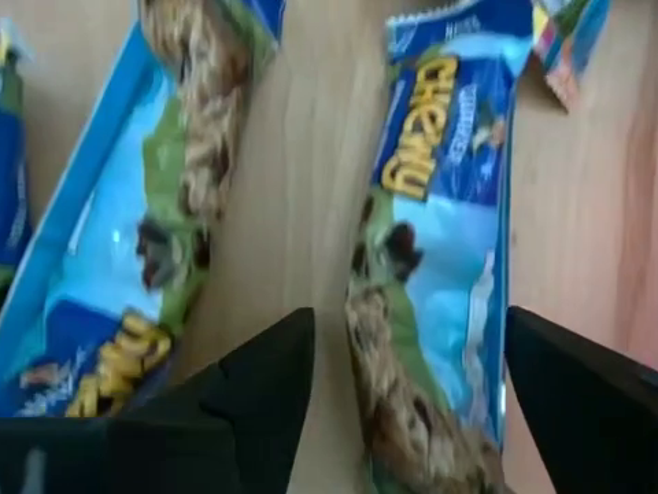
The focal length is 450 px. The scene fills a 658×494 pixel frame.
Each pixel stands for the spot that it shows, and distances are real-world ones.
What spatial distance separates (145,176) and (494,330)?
6.9 centimetres

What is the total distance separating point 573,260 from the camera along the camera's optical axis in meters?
0.109

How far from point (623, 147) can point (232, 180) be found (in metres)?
0.103

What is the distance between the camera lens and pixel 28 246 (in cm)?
8.8

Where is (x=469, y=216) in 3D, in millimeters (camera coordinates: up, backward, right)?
(6, -84, 27)

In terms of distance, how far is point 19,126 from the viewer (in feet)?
0.279

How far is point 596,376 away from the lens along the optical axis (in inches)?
2.54

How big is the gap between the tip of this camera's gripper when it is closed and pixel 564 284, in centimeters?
4.1

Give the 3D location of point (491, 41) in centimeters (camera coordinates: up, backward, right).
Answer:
(4.3, -9.0, 3.4)

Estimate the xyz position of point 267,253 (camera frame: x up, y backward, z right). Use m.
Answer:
(-0.001, -0.102, -0.014)

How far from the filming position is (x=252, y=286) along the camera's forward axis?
10.1cm

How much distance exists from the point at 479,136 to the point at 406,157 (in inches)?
0.59

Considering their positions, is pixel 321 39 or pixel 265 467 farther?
pixel 321 39

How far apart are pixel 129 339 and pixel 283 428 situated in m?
0.030

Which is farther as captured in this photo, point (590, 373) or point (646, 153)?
point (646, 153)

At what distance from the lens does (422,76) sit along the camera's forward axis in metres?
0.093

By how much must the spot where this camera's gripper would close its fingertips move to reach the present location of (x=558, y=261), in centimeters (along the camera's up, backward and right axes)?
(1.5, -0.1, 3.9)

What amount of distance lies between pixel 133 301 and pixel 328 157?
0.053m

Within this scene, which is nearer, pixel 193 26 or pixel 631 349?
pixel 193 26

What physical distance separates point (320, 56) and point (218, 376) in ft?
0.253

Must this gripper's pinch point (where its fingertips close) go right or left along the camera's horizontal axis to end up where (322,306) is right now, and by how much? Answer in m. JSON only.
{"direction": "left", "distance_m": 0.021}

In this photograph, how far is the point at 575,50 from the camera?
0.350ft

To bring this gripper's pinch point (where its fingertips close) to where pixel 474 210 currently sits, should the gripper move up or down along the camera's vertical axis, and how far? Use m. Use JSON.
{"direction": "up", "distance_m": 0.026}

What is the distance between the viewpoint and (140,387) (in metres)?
0.076

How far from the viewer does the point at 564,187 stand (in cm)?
11.1
